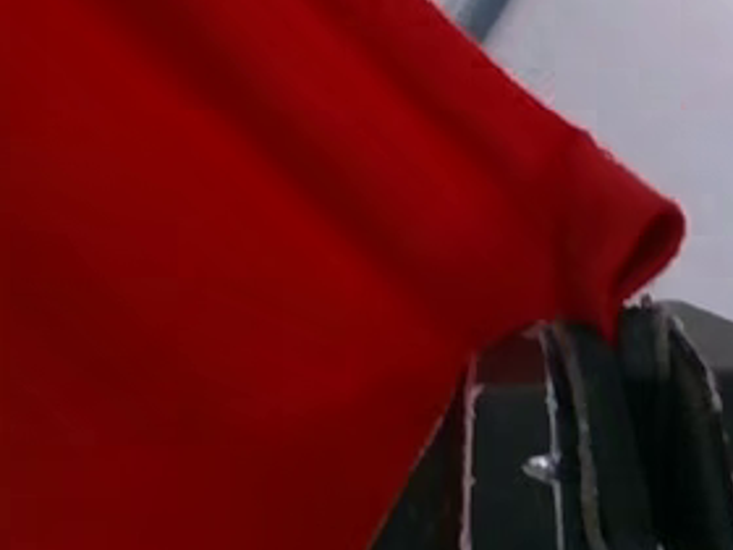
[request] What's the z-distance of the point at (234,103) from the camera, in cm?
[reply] Estimated at 11.1 centimetres.
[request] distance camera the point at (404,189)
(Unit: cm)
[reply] Estimated at 10.4 centimetres.
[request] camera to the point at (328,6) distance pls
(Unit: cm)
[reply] 10.5 centimetres, roughly.
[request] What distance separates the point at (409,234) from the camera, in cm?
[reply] I'd say 10.5 centimetres.
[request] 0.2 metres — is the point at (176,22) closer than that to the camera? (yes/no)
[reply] Yes
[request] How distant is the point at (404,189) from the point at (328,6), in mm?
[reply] They're about 20 millimetres apart.
